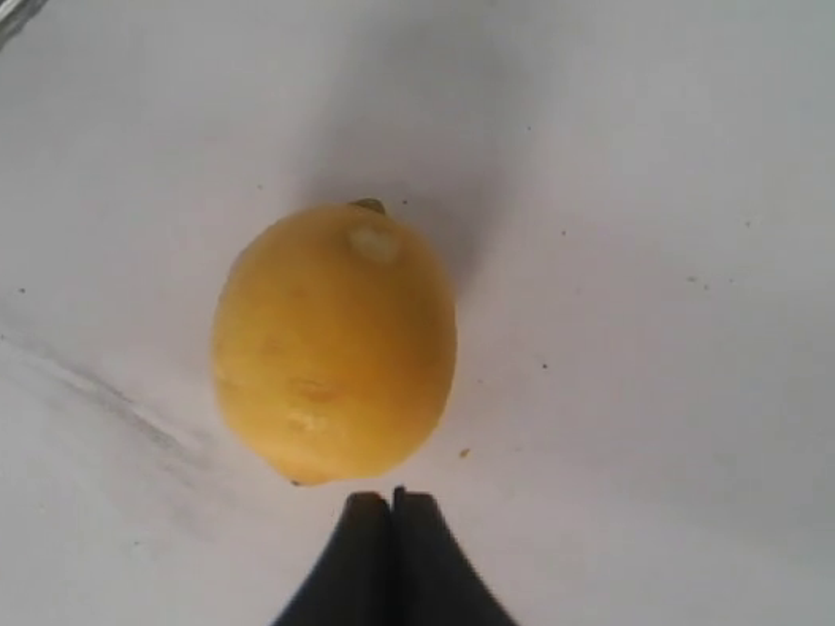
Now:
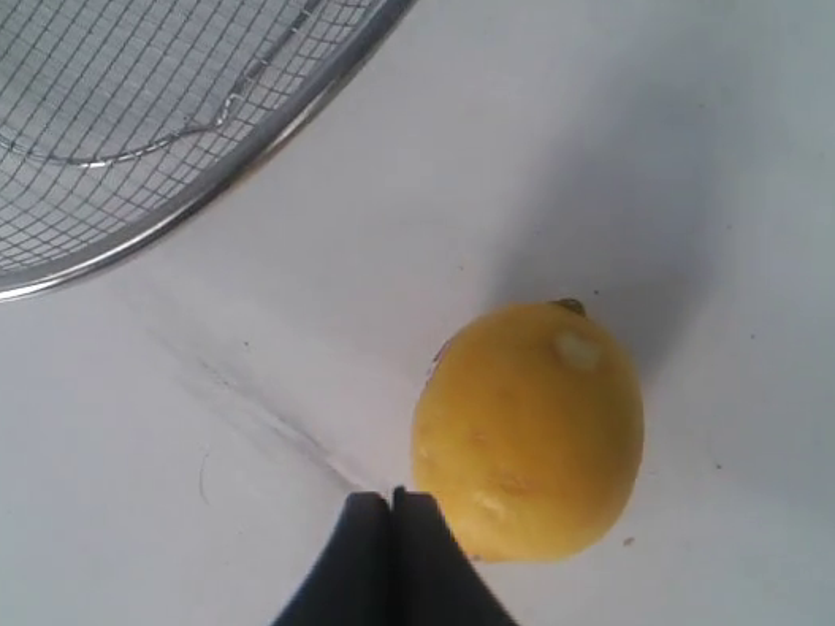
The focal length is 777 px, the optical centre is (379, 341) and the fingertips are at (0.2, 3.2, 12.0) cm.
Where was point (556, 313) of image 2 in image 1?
[352, 210]
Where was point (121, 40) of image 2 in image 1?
out of view
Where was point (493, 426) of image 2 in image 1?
[288, 330]
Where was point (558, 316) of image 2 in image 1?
[353, 212]
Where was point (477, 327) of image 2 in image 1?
[268, 232]
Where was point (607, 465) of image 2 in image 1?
[413, 359]
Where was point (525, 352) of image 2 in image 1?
[317, 248]
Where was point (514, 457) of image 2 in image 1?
[312, 359]
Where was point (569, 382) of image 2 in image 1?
[366, 275]
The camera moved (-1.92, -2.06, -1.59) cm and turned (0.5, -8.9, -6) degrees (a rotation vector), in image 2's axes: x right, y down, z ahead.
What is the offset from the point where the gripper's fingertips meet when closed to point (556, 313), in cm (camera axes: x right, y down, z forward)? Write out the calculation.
Same point in image 1: (352, 210)
Lens distortion: small
Without the rotation = (352, 210) rotated by (-0.5, 8.9, 6) degrees = (487, 220)
Parallax in y = 220 - 313 = -93 px
Pixels from centre = 220 - 341 = -121 px
Depth = (focal length * move down - pixels from centre * move ahead) / parallax = (777 * (-2.06) - (-121) * (-1.59)) / (-93) = (-1600.62 - 192.39) / (-93) = -1793.01 / (-93) = 19.3 cm
Right of the camera = (x - centre x) * depth / focal length = (556 - 379) * 19.3 / 777 = 4.4 cm
Down from the camera = (y - centre y) * depth / focal length = (313 - 341) * 19.3 / 777 = -0.7 cm
Offset = (right, down, depth) - fingertips = (4.4, -0.7, 19.3) - (0.2, 3.2, 12.0) = (4.2, -3.9, 7.3) cm
Between the fingers? no
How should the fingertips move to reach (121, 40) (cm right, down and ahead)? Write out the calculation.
Same point in image 1: out of view, so can't triangulate
Depth by eye ~ 25.2 cm
Right of the camera = (x - centre x) * depth / focal length = (121 - 379) * 25.2 / 777 = -8.4 cm
Down from the camera = (y - centre y) * depth / focal length = (40 - 341) * 25.2 / 777 = -9.8 cm
Offset = (right, down, depth) - fingertips = (-8.4, -9.8, 25.2) - (0.2, 3.2, 12.0) = (-8.6, -13.0, 13.2) cm
Between the fingers? no
